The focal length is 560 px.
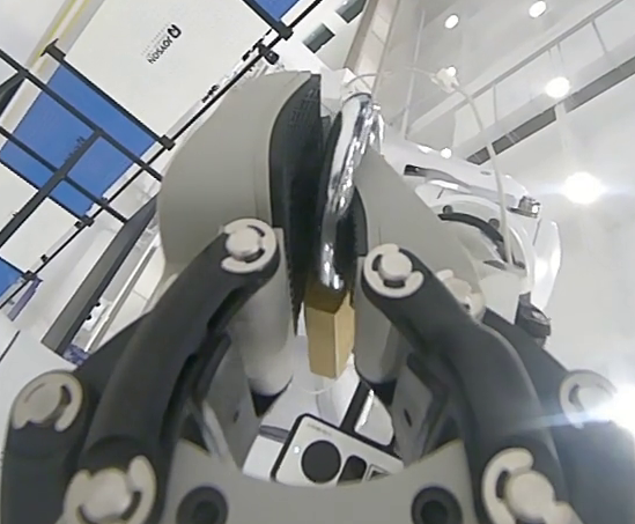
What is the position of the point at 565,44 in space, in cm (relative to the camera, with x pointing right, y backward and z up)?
(480.5, -994.3, 410.6)

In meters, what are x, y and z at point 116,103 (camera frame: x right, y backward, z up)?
(-1.712, -4.548, 1.317)

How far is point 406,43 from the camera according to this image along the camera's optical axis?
37.613ft

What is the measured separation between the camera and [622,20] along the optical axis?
30.748 ft

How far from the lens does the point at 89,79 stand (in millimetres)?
4461

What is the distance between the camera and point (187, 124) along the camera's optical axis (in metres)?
4.537

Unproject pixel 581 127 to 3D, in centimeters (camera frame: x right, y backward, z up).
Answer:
(478.8, -962.5, 236.1)

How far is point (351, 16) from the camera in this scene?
10860 mm

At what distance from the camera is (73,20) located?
160.03 inches

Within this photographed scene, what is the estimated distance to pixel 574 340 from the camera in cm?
880.4

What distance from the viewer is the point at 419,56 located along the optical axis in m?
11.783

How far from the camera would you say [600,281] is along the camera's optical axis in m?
8.767
